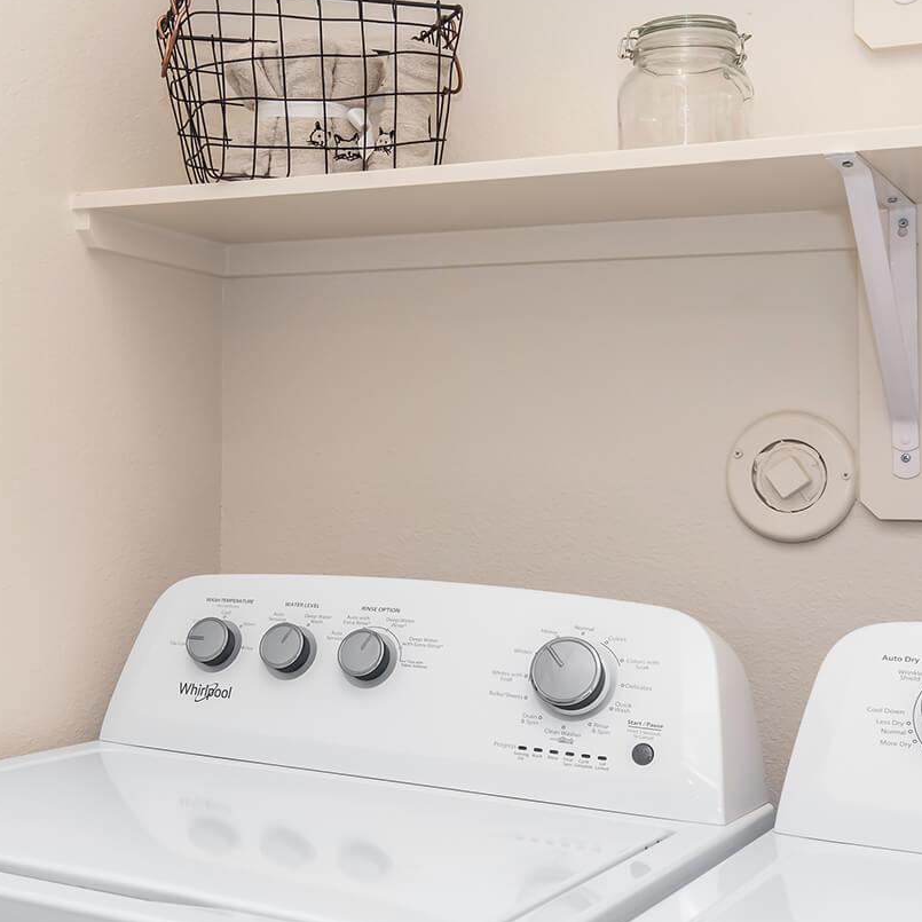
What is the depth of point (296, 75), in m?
1.624
